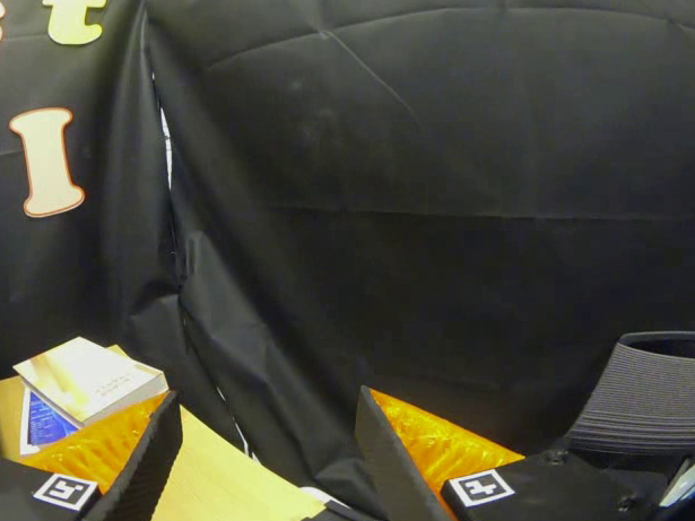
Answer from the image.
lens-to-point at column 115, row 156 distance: 0.79 metres
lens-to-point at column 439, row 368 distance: 0.64 metres
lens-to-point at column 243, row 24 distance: 0.58 metres
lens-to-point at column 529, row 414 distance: 0.57 metres
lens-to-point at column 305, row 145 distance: 0.62 metres
